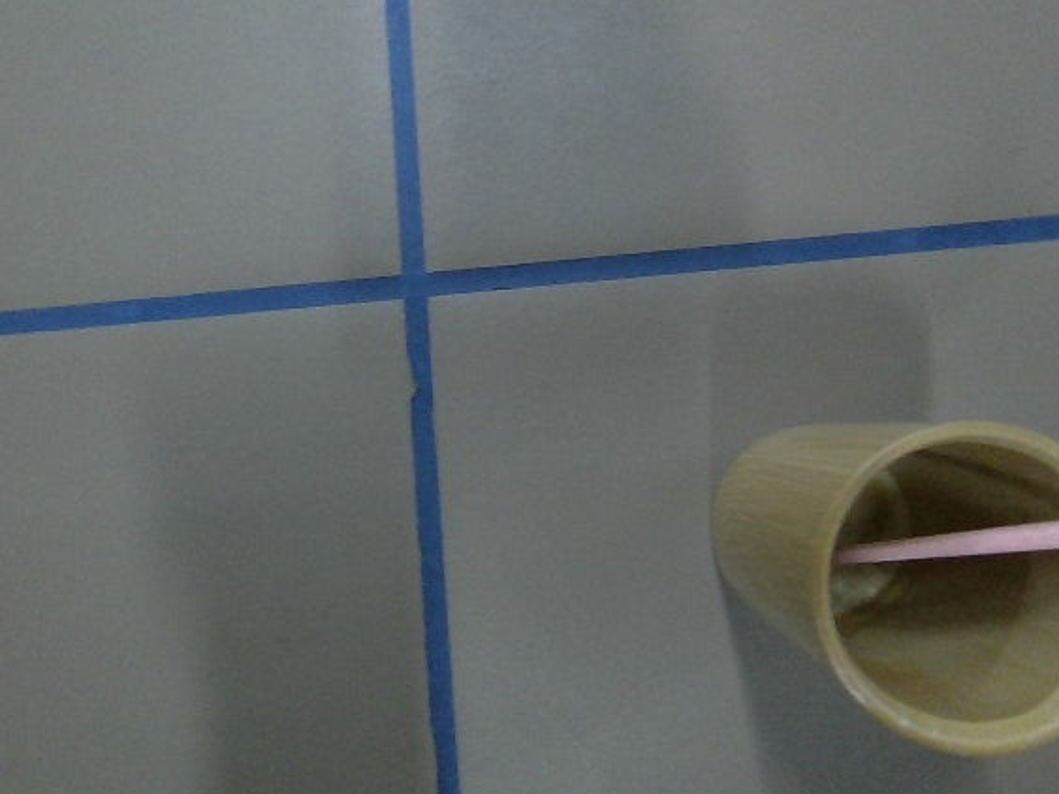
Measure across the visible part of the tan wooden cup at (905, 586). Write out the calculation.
True size ≈ 7.9 cm
Endpoints: (905, 424), (905, 734)
Size in pixels = 734 − 424 = 310 px
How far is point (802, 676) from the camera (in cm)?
34.5
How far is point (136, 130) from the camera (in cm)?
36.7
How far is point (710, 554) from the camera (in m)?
0.349
